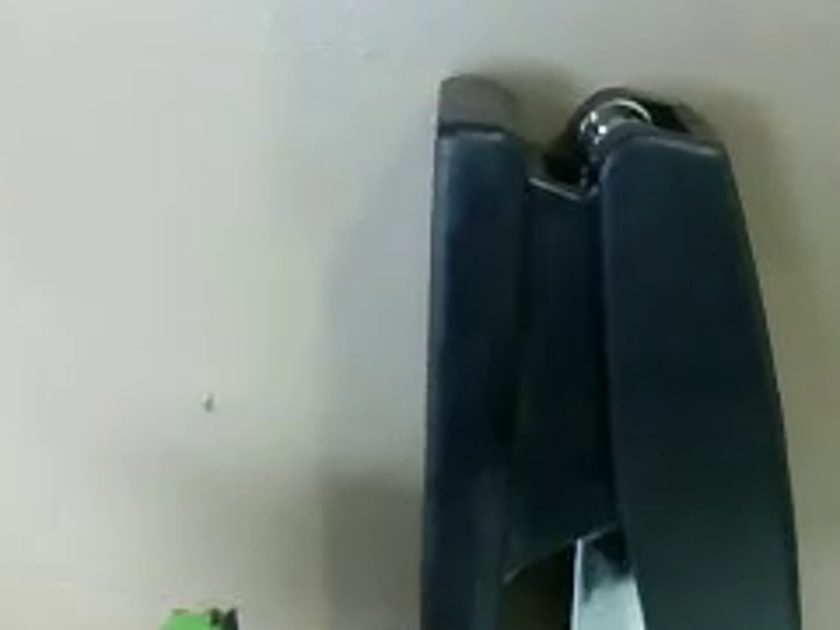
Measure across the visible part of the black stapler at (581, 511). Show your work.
Real span ≈ 4.4 cm
Edges: (425, 511), (792, 511)
Span in pixels = 792 − 425 = 367 px
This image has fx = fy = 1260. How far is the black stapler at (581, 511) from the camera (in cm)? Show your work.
Depth = focal length × real span ÷ span in pixels = 1260 × 4.4 ÷ 367 = 15.1 cm
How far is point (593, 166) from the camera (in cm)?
14.0
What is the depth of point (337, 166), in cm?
16.3
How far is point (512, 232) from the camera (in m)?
0.136
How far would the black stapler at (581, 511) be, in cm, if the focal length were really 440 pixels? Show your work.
Depth = focal length × real span ÷ span in pixels = 440 × 4.4 ÷ 367 = 5.3 cm
